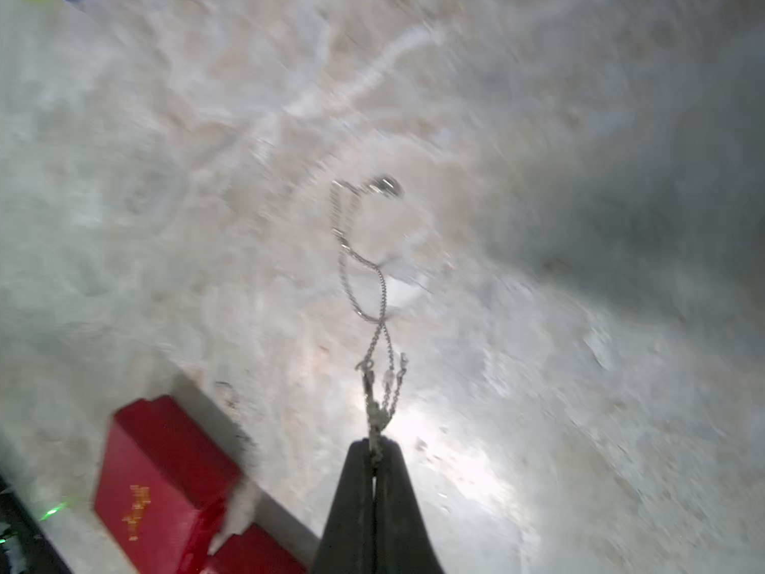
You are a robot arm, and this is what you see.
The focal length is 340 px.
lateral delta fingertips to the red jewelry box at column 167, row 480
left 4.5 inches
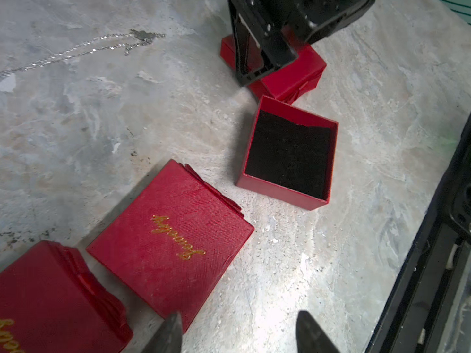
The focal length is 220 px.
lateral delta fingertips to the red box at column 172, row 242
left 1.8 inches
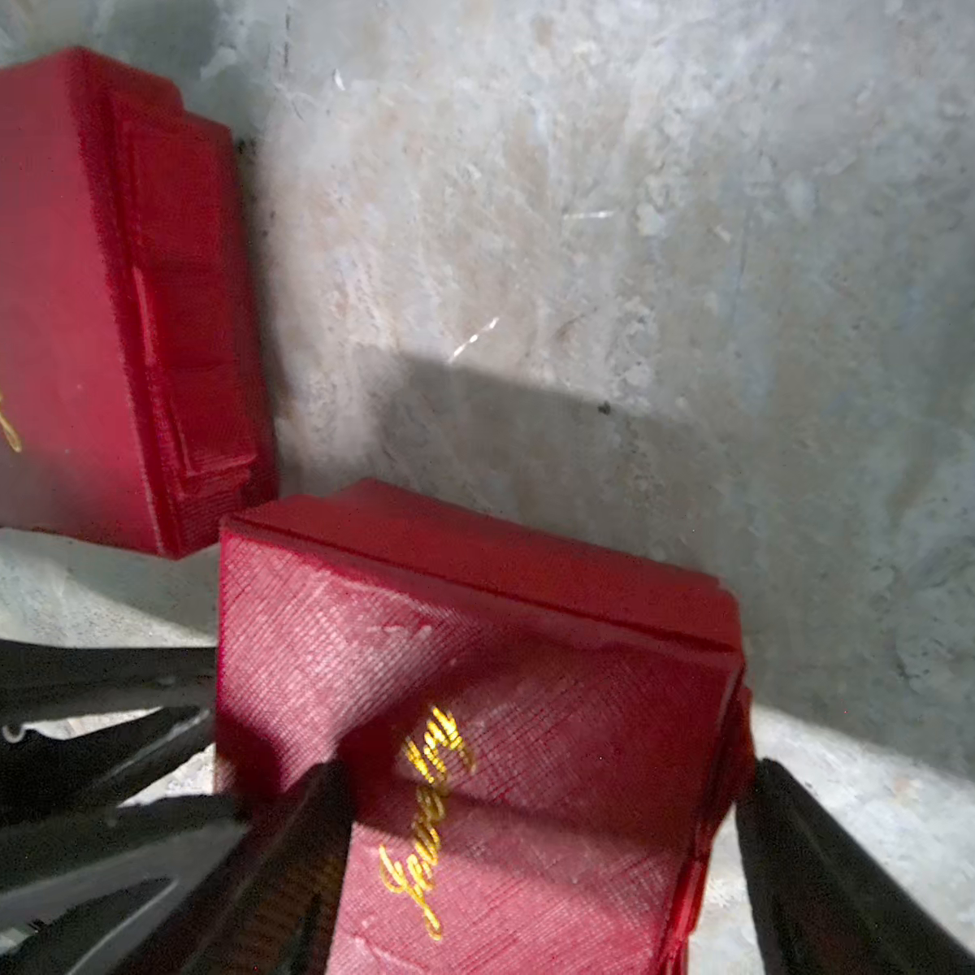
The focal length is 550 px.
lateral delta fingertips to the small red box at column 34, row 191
left 3.6 inches
